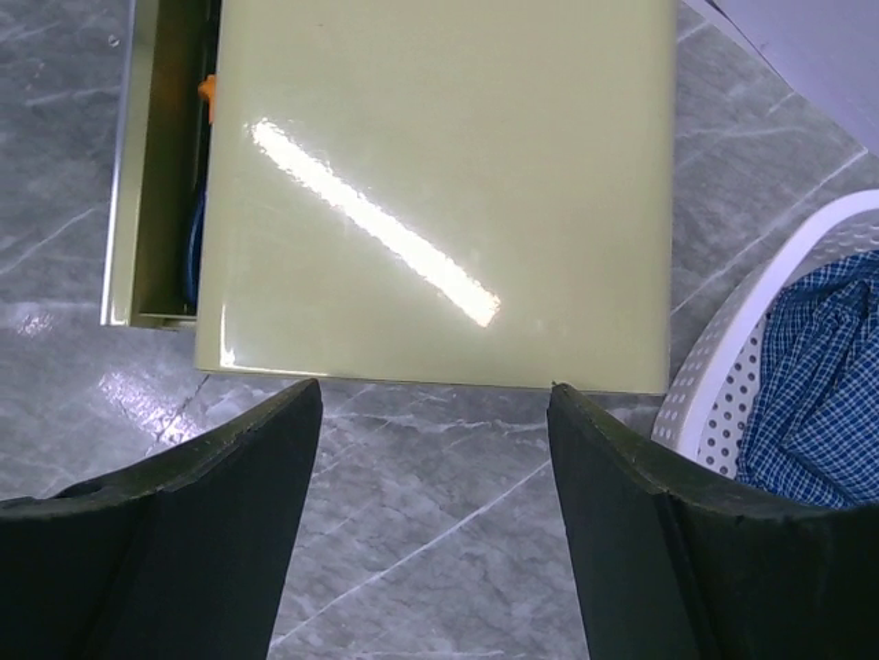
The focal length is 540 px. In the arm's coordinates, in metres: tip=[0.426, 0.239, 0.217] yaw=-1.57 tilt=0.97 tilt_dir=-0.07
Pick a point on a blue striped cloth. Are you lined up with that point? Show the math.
Blue striped cloth: at (811, 443)
Going straight down, the gripper lands at: (429, 393)
Error right in the image ≈ 0.238 m
Error up in the image ≈ -0.035 m
Image right, in the arm's axes = (cos(yaw), sin(yaw)) = (cos(-1.57), sin(-1.57)) = (0.001, -1.000)
Image up, in the arm's axes = (-sin(yaw), cos(yaw)) = (1.000, 0.001)
Move = error right · image right + error up · image up = 0.238 · (0.001, -1.000) + (-0.035) · (1.000, 0.001) = (-0.035, -0.238) m
Target = tip + move = (0.426, 0.239) + (-0.035, -0.238) = (0.391, 0.001) m
Distance to move = √((-0.035)² + (-0.238)²) = 0.241 m
Lined up (within 0.02 m)? 0.241 ≥ 0.02, so no
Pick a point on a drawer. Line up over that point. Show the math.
Drawer: at (441, 175)
Going straight down, the gripper lands at: (429, 393)
Error right in the image ≈ 0.004 m
Error up in the image ≈ 0.066 m
Image right, in the arm's axes = (cos(yaw), sin(yaw)) = (cos(-1.57), sin(-1.57)) = (0.001, -1.000)
Image up, in the arm's axes = (-sin(yaw), cos(yaw)) = (1.000, 0.001)
Move = error right · image right + error up · image up = 0.004 · (0.001, -1.000) + 0.066 · (1.000, 0.001) = (0.066, -0.004) m
Target = tip + move = (0.426, 0.239) + (0.066, -0.004) = (0.492, 0.235) m
Distance to move = √(0.066² + (-0.004)²) = 0.066 m
Already lined up (within 0.02 m)? 0.066 ≥ 0.02, so no
